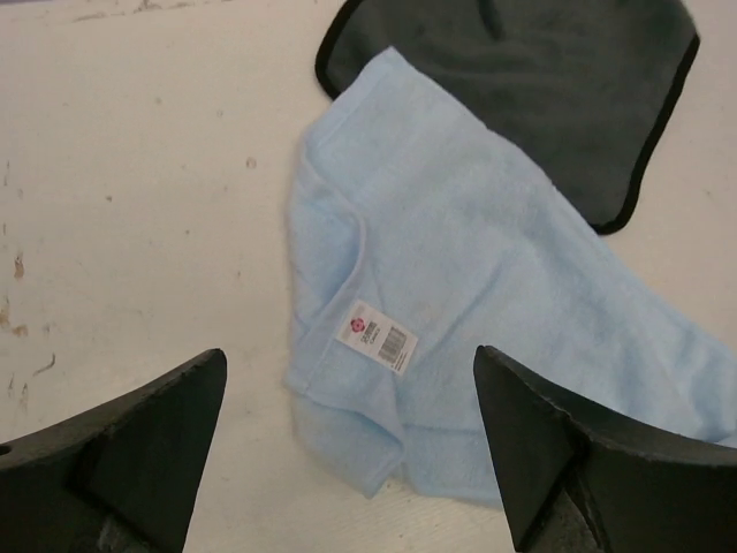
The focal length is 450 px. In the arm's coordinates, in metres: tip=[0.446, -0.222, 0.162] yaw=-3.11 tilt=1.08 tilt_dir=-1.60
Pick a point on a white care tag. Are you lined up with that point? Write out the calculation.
White care tag: at (366, 331)
Where the gripper would land if it went straight down: (334, 371)
Error right in the picture: about 0.022 m
Error up in the picture: about 0.027 m
Picture right, in the arm's axes = (cos(yaw), sin(yaw)) = (cos(-3.11), sin(-3.11)) = (-1.000, -0.032)
Picture up, in the arm's axes = (-sin(yaw), cos(yaw)) = (0.032, -1.000)
Move = error right * picture right + error up * picture up = 0.022 * (-1.000, -0.032) + 0.027 * (0.032, -1.000) = (-0.021, -0.028) m
Target = tip + move = (0.446, -0.222) + (-0.021, -0.028) = (0.425, -0.250) m
Distance to move = sqrt((-0.021)^2 + (-0.028)^2) = 0.035 m
Lined up (within 0.02 m)? 0.035 >= 0.02, so no
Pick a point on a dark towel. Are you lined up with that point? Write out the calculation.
Dark towel: at (577, 80)
Where the gripper would land if it went straight down: (334, 371)
Error right in the picture: about 0.201 m
Error up in the picture: about 0.244 m
Picture right, in the arm's axes = (cos(yaw), sin(yaw)) = (cos(-3.11), sin(-3.11)) = (-1.000, -0.032)
Picture up, in the arm's axes = (-sin(yaw), cos(yaw)) = (0.032, -1.000)
Move = error right * picture right + error up * picture up = 0.201 * (-1.000, -0.032) + 0.244 * (0.032, -1.000) = (-0.193, -0.250) m
Target = tip + move = (0.446, -0.222) + (-0.193, -0.250) = (0.253, -0.472) m
Distance to move = sqrt((-0.193)^2 + (-0.250)^2) = 0.316 m
Lined up (within 0.02 m)? 0.316 >= 0.02, so no
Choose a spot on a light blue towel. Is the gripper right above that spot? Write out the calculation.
Light blue towel: at (423, 218)
Where the gripper would land if it went straight down: (334, 371)
Error right in the picture: about 0.064 m
Error up in the picture: about 0.112 m
Picture right, in the arm's axes = (cos(yaw), sin(yaw)) = (cos(-3.11), sin(-3.11)) = (-1.000, -0.032)
Picture up, in the arm's axes = (-sin(yaw), cos(yaw)) = (0.032, -1.000)
Move = error right * picture right + error up * picture up = 0.064 * (-1.000, -0.032) + 0.112 * (0.032, -1.000) = (-0.060, -0.114) m
Target = tip + move = (0.446, -0.222) + (-0.060, -0.114) = (0.386, -0.336) m
Distance to move = sqrt((-0.060)^2 + (-0.114)^2) = 0.129 m
Lined up (within 0.02 m)? 0.129 >= 0.02, so no
